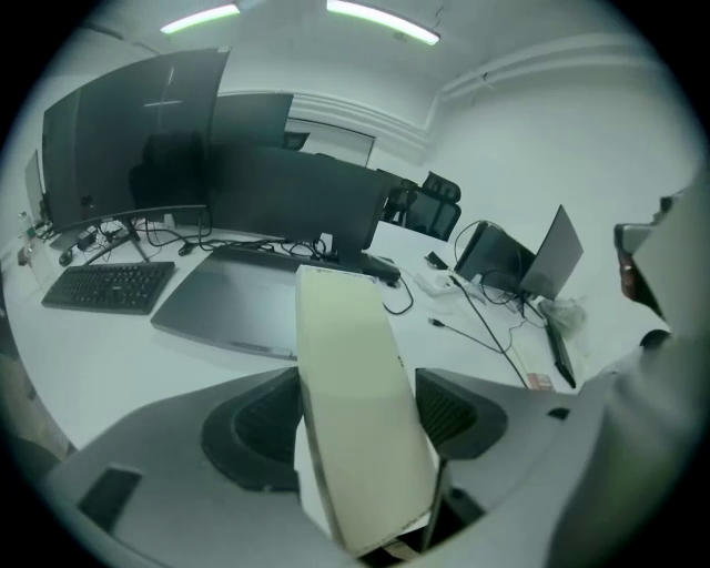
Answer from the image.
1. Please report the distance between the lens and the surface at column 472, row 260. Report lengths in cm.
57.8 cm, roughly.
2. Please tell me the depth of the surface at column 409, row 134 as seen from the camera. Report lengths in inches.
About 91.4 in from the camera.
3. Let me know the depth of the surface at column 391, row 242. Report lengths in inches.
Close to 30.7 in.
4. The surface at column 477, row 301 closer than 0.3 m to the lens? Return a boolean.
False
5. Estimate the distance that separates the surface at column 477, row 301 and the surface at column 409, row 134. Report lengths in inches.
Roughly 129.9 in.
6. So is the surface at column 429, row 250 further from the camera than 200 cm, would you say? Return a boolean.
False
